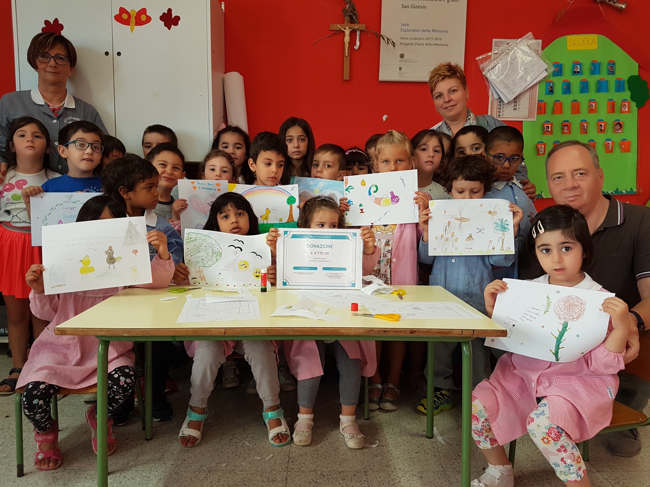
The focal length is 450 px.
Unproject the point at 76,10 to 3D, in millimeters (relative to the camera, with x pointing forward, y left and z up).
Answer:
(3168, 1760, 1652)

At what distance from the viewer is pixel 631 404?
181cm

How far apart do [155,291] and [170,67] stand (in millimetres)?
2042

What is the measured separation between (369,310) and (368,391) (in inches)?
34.1

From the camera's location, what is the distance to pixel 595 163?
2027mm

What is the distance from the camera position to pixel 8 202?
2625mm

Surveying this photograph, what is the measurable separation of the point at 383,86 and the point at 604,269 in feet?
8.27

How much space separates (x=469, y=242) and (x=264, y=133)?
4.49ft

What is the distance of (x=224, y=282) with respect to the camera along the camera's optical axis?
2.01m

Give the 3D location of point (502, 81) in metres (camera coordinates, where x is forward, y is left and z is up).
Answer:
(3.87, -1.54, 1.40)

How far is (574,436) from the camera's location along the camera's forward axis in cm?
151

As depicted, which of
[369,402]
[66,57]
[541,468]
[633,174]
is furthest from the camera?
[633,174]

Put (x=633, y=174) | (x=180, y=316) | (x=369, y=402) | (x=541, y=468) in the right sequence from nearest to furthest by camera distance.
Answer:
(x=180, y=316) < (x=541, y=468) < (x=369, y=402) < (x=633, y=174)

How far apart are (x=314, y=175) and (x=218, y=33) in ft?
5.39

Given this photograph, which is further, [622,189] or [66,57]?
[622,189]

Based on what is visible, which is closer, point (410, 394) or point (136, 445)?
point (136, 445)

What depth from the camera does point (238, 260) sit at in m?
2.01

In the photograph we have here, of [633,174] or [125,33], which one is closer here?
[125,33]

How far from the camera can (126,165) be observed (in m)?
2.24

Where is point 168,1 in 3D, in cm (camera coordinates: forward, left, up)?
(321, 112, 174)

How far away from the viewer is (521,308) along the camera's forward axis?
1624 millimetres

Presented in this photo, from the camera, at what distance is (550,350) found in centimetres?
155

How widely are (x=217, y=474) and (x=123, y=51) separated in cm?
291
